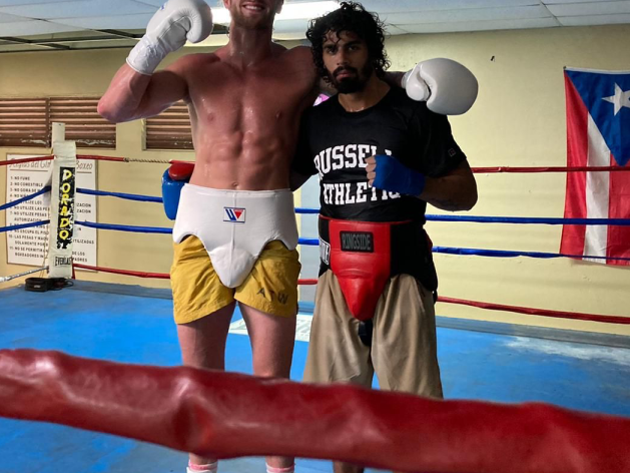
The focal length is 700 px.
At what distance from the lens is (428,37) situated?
190 inches

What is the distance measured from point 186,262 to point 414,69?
0.69 m

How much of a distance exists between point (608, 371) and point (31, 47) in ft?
17.4

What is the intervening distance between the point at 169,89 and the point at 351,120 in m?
0.44

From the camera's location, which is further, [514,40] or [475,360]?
[514,40]

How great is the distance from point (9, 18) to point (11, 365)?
464 centimetres

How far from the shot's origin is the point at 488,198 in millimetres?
4802

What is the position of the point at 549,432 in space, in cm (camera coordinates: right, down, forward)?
(17, 14, 53)

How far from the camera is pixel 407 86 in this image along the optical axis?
1.54m

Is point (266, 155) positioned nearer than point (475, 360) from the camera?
Yes

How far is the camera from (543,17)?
13.8 feet

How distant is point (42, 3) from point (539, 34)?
313 cm

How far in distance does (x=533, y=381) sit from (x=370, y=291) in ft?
5.11

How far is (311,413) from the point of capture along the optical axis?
57 cm

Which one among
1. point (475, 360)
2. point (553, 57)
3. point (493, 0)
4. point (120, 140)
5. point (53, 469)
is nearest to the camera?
point (53, 469)

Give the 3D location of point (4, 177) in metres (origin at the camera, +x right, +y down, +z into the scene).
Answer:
(-2.92, -0.55, 6.56)

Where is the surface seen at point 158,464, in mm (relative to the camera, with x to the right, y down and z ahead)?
(-467, 678, 2137)

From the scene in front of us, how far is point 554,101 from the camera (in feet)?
15.0

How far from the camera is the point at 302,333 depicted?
11.6 ft

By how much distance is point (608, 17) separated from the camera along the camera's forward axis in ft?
13.7

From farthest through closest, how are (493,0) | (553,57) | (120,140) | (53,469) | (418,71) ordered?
(120,140) → (553,57) → (493,0) → (53,469) → (418,71)

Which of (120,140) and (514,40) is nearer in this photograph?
(514,40)

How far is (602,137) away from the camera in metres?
4.44
